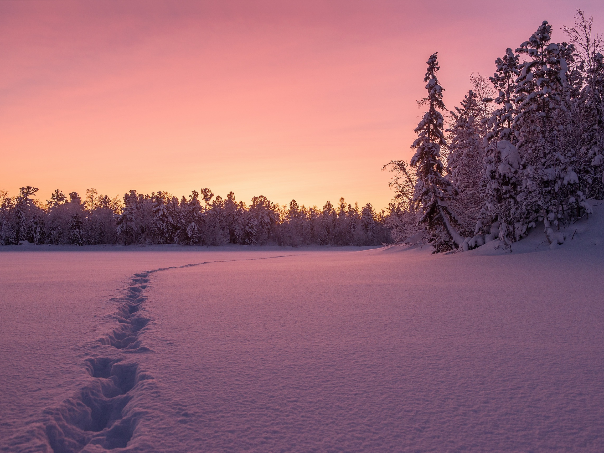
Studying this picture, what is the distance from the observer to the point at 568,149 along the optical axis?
55.4ft

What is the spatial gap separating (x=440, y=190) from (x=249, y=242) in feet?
205

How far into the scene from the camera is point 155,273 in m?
14.4

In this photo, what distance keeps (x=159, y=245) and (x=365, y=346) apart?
69755mm

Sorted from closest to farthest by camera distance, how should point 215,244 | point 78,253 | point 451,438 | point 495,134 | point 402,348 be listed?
point 451,438
point 402,348
point 495,134
point 78,253
point 215,244

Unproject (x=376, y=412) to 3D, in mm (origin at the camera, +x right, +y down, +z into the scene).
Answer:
(558, 1392, 2650)

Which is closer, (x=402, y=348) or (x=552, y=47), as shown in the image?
(x=402, y=348)

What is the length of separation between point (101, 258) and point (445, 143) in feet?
84.9

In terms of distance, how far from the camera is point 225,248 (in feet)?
218

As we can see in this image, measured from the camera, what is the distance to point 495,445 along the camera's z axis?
2232 mm

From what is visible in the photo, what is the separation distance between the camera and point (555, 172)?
15.3 meters

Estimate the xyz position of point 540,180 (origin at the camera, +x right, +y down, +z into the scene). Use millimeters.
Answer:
(10355, -1987, 15240)

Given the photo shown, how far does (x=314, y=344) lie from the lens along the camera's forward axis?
4372 mm

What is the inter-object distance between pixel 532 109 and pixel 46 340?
21.1 metres

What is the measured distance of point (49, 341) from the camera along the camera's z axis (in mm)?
4671

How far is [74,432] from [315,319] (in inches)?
144

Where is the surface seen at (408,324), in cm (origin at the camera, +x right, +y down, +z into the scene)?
(155, 143, 515)

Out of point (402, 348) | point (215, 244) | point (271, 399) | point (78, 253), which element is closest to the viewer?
point (271, 399)

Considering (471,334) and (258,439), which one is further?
(471,334)

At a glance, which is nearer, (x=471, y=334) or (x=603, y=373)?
(x=603, y=373)

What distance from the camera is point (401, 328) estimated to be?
4.95 meters

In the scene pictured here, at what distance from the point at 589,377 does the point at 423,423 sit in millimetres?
1811

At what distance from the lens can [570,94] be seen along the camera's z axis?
21.8 meters
